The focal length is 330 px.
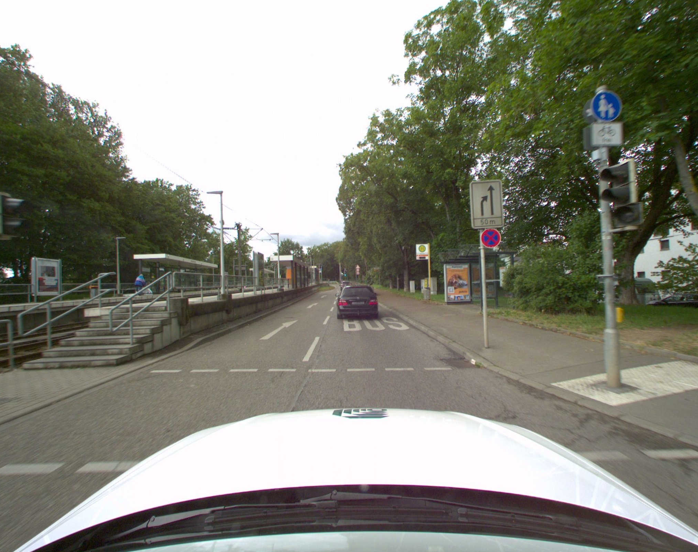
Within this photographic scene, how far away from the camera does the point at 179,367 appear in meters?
6.29

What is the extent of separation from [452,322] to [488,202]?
611 cm

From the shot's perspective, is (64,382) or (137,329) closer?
(64,382)

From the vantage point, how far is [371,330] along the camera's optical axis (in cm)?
1080

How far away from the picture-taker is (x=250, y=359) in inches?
270

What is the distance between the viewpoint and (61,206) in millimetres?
30368

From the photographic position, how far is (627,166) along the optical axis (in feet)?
13.9

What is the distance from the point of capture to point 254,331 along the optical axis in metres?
11.1

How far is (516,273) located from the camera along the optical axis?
12.2 metres

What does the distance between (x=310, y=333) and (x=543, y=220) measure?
1156cm

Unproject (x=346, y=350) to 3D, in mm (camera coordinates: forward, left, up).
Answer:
(7650, 38, -1700)

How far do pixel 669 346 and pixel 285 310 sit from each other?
16.4 meters

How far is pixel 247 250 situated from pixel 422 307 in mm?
66340

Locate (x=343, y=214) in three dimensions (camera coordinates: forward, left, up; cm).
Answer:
(3261, 52, 586)

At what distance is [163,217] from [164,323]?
41.0 metres

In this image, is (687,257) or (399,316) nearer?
(399,316)

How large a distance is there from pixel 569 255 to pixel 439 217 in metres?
12.1

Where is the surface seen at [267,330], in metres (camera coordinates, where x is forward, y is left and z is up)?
(11.15, 2.73, -1.82)

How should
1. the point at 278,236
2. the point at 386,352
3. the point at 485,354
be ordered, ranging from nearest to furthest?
the point at 485,354
the point at 386,352
the point at 278,236

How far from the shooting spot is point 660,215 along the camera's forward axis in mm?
16712

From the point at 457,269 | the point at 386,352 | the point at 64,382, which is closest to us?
the point at 64,382

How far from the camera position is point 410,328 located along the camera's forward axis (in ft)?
36.3
